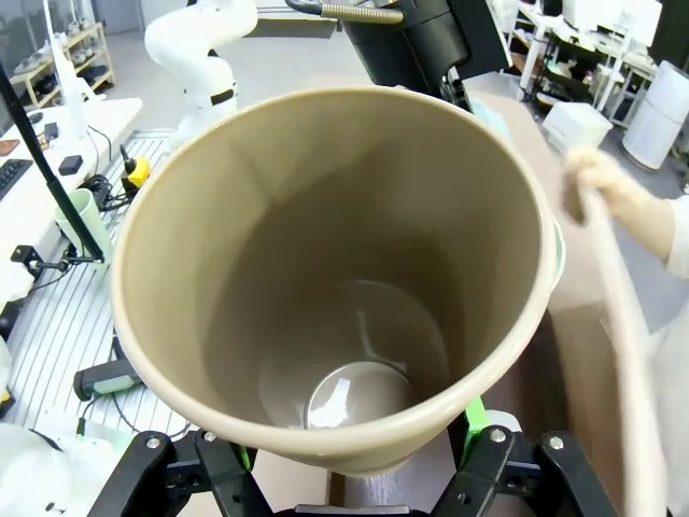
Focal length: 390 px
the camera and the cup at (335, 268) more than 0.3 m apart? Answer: Nope
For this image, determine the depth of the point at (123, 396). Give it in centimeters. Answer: 54.8 cm
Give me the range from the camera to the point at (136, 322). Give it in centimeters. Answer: 7.7 cm
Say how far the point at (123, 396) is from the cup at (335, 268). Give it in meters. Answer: 0.579 m
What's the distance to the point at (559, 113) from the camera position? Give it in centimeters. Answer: 219.9 cm
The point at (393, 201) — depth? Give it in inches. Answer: 5.2 in
